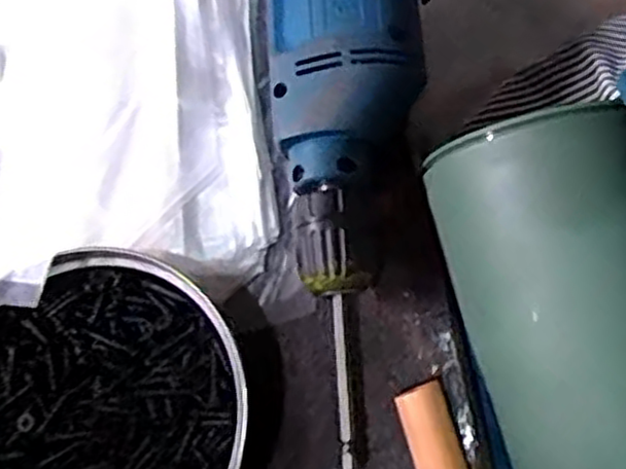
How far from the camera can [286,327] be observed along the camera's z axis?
1.314 feet

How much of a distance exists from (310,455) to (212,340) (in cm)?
8.4

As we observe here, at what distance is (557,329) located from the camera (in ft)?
1.07

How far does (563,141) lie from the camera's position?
1.054 feet

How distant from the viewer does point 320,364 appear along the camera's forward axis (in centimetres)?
39.5

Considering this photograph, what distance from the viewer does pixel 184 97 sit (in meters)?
0.43

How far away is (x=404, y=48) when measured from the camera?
368 millimetres

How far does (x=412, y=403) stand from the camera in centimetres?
34.7

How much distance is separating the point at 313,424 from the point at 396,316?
67mm

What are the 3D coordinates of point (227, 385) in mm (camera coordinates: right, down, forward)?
(-35, 65, 354)

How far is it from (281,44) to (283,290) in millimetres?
131

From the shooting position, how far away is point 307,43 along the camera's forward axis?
365mm

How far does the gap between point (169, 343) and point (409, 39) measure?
0.617 ft

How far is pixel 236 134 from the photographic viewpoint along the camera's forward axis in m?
0.42

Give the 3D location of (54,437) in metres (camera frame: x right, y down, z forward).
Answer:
(-0.109, 0.086, 0.370)

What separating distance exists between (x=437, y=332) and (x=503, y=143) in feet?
0.36

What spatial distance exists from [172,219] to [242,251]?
0.131 ft

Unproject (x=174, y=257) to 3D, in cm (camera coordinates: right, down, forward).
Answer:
(-6.8, 0.9, 40.4)
